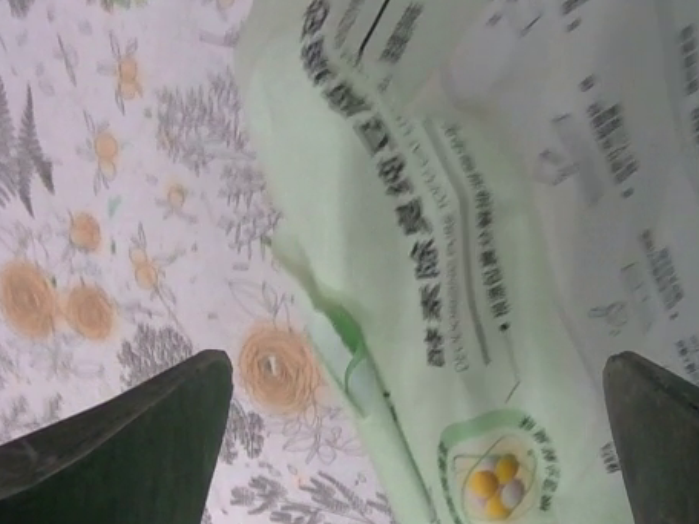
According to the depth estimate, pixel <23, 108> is 32.8 centimetres from the camera.
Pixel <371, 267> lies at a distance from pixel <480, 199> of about 4.9 centimetres.
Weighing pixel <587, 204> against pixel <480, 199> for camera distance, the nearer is pixel <587, 204>.
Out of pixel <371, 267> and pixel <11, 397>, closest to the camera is pixel <371, 267>.
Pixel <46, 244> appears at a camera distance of 33.9 centimetres.
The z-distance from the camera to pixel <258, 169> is 27.9 centimetres.
